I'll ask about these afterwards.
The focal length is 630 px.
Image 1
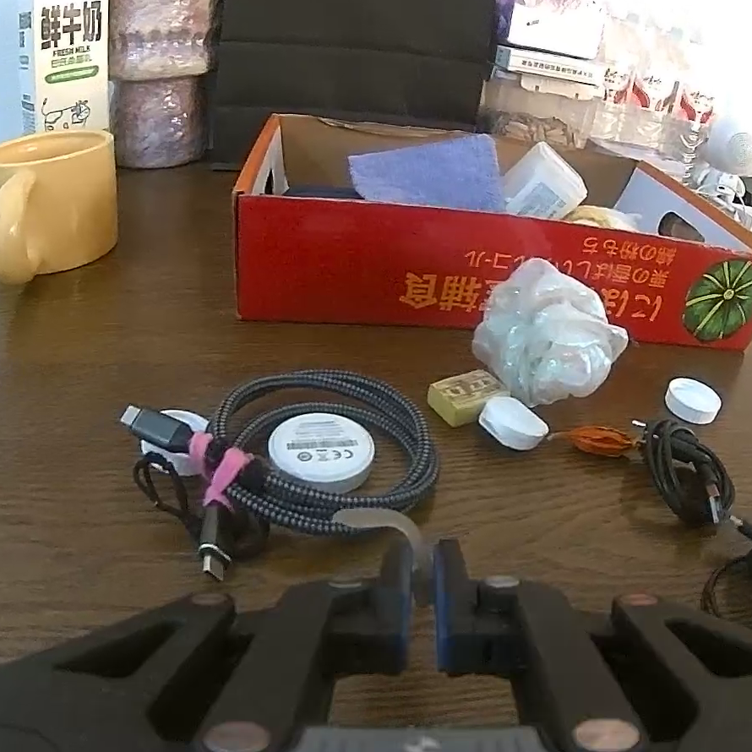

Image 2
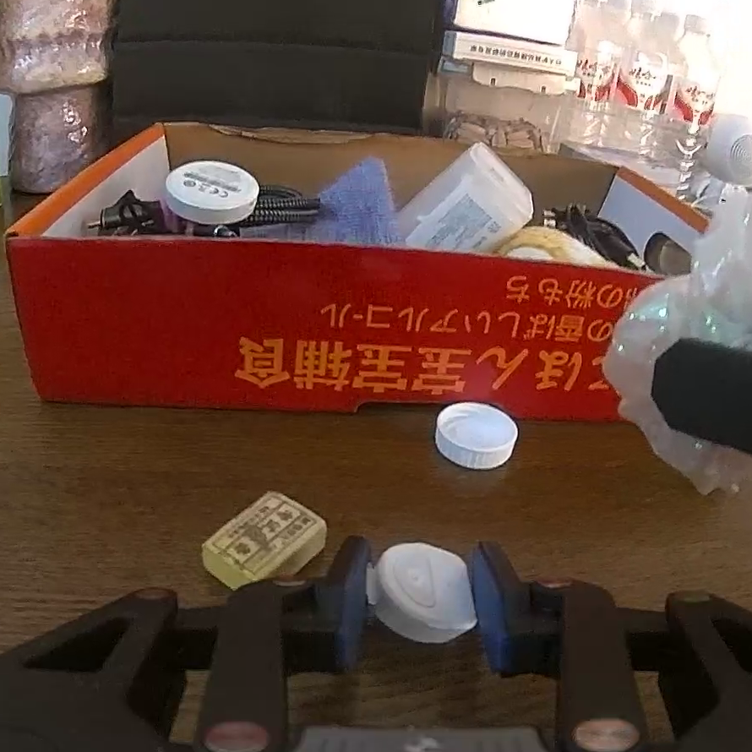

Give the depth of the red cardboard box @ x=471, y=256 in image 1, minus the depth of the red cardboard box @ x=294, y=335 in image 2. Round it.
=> 10 cm.
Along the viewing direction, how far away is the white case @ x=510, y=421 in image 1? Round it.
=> 26 cm.
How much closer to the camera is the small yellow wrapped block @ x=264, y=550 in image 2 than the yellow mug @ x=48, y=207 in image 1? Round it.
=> 16 cm.
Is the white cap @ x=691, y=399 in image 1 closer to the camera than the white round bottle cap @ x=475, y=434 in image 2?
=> Nope.
